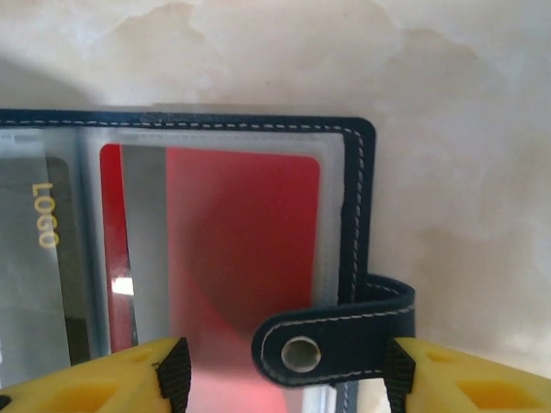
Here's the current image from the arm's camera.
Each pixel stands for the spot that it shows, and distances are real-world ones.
How far is it from pixel (237,244) over to pixel (419,349)? Roughly is fine.
2 inches.
Depth order question: does pixel (12,353) come after pixel (168,397) going away from the camera?
A: Yes
B: No
A
Does the gap between the lens and pixel (419,349) exceed 6 inches?
A: No
B: Yes
A
depth from camera for pixel (43,197)
A: 8 inches
B: 4 inches
C: 16 inches
B
